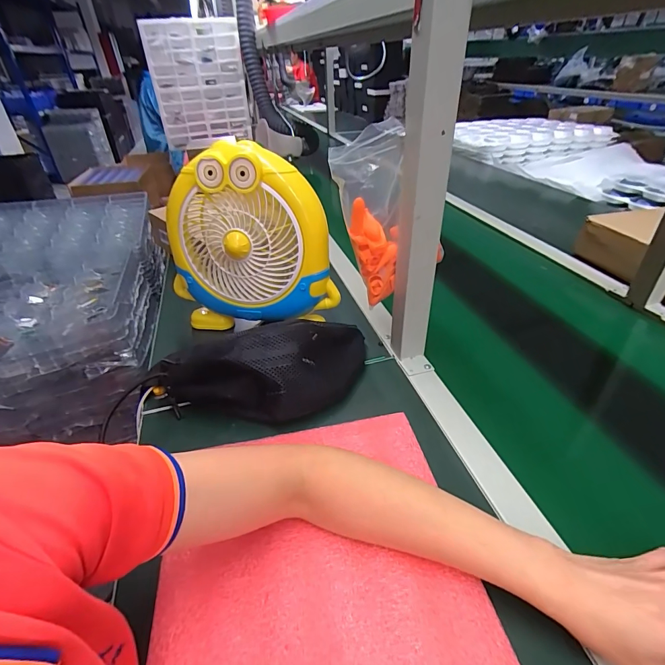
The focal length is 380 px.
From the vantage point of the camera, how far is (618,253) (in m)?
0.746

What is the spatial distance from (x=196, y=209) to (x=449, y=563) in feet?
1.711

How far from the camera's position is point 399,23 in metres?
1.160

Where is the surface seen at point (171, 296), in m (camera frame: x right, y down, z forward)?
(-0.273, -0.061, 0.652)

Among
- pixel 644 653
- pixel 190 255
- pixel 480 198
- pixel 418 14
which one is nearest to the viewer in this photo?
pixel 644 653

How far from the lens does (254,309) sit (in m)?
0.593

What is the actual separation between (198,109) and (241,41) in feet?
1.307

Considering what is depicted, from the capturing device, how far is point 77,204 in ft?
3.225

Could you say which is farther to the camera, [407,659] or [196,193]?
[196,193]

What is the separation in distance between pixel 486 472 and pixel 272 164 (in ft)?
1.460

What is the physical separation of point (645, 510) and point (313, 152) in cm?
157.9

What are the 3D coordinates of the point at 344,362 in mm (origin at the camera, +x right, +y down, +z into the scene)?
(16, 41, 525)

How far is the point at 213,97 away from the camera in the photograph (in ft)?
6.449

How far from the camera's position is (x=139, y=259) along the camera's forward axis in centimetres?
82.2

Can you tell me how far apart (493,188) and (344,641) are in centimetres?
154.1

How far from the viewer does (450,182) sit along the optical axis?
1.700m

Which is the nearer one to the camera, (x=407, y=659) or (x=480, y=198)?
(x=407, y=659)

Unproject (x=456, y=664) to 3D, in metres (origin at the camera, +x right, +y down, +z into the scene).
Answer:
(0.087, 0.233, 0.270)

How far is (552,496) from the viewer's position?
53.9 centimetres

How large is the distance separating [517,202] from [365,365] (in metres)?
1.079

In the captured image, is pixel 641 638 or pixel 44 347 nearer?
pixel 641 638

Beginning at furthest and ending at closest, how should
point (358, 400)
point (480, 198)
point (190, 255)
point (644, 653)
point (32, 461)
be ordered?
point (480, 198) > point (190, 255) > point (358, 400) > point (644, 653) > point (32, 461)

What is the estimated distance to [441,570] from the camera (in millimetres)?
319
